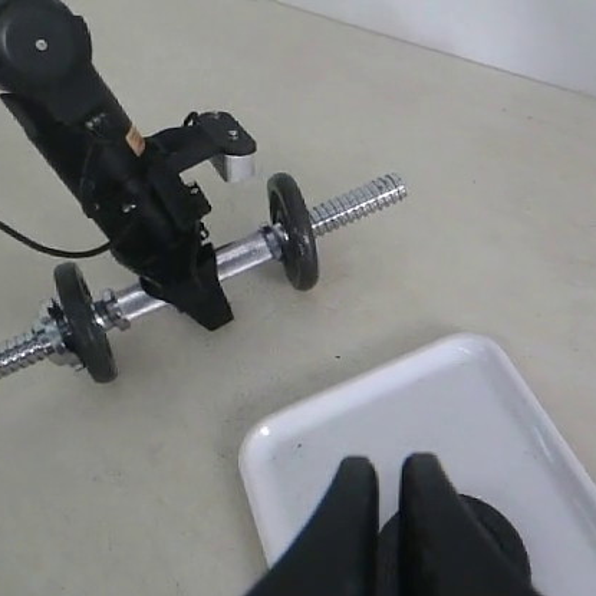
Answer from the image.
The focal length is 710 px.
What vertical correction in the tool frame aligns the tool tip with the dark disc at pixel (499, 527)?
Around 19.1 centimeters down, I think.
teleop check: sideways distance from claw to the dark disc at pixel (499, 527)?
6.6 centimeters to the right, more or less.
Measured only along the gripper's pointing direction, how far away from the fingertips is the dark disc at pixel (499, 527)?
About 24.6 centimeters along the axis.
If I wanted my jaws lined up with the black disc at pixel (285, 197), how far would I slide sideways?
Maybe 6.8 centimeters to the left.
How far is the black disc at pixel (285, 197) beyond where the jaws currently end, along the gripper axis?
The black disc at pixel (285, 197) is 37.8 centimeters ahead.
